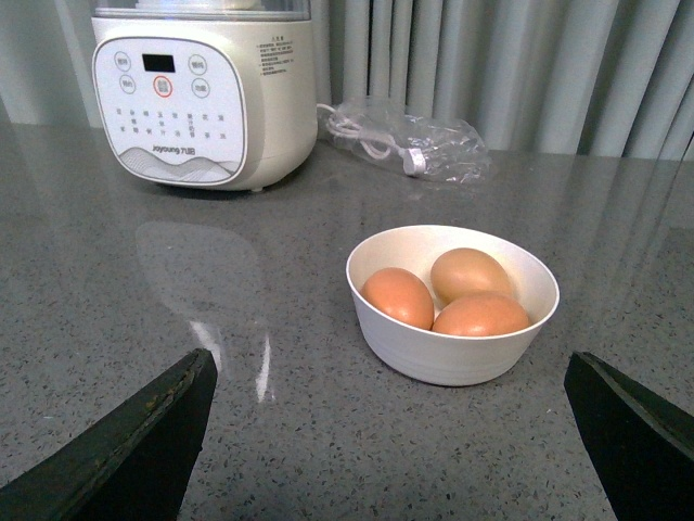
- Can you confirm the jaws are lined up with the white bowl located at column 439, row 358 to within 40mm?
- No.
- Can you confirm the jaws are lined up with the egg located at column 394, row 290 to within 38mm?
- No.
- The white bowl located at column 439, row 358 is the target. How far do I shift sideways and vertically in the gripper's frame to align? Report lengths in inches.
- Right by 1.5in, down by 3.0in.
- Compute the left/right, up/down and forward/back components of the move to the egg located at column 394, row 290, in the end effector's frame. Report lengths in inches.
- Right by 0.7in, down by 2.5in, forward by 5.0in.
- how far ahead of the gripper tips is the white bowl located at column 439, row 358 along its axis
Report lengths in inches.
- Roughly 3.4in.
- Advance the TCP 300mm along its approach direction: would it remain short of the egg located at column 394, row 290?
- No.
